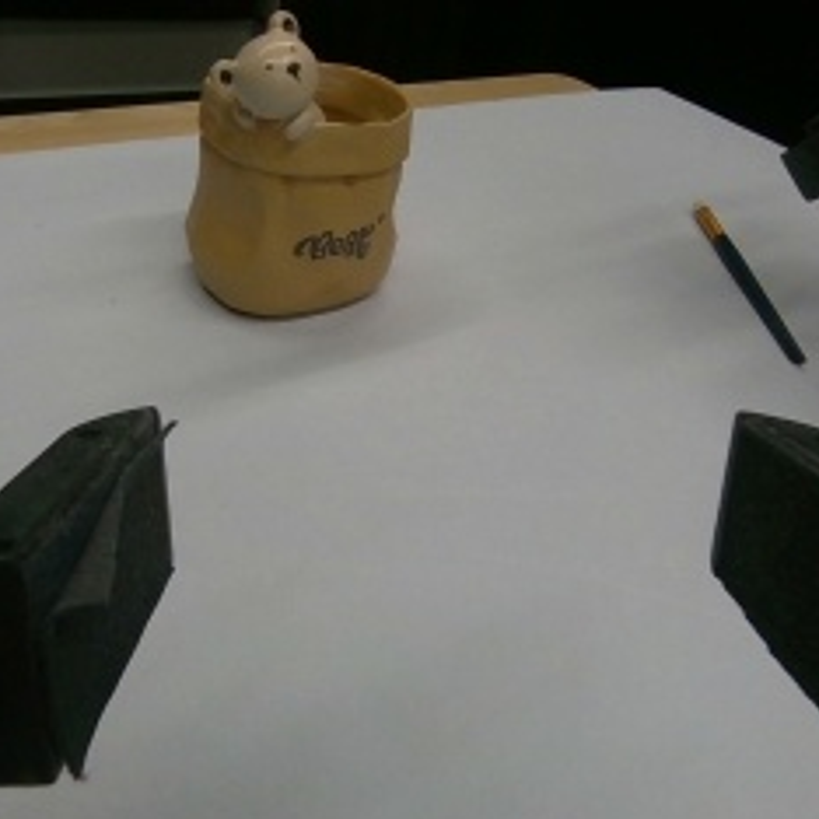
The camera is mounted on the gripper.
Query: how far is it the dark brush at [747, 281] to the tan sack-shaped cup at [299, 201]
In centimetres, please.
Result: Just about 24.4 centimetres.
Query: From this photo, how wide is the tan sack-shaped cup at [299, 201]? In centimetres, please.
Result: Probably around 7.4 centimetres.
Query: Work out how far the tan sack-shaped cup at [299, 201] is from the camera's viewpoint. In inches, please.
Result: 10.6 inches.
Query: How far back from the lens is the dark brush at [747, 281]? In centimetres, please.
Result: The depth is 38.3 centimetres.
